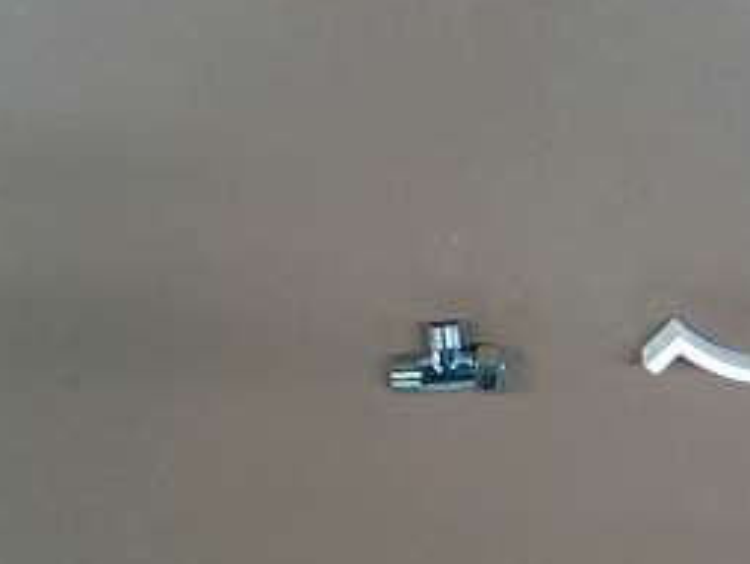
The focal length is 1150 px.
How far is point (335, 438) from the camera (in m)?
0.61
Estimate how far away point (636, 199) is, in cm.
58.9
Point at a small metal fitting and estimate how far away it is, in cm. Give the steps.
Position in the image: (450, 364)
Edge pixels: (403, 355), (497, 355)
Size in the image = 497 - 403 = 94 px
Physical size ~ 5.1 cm
Distance from the camera = focal length * physical size / size in the image = 1150 * 5.1 / 94 = 62.4 cm
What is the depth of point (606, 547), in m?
0.62
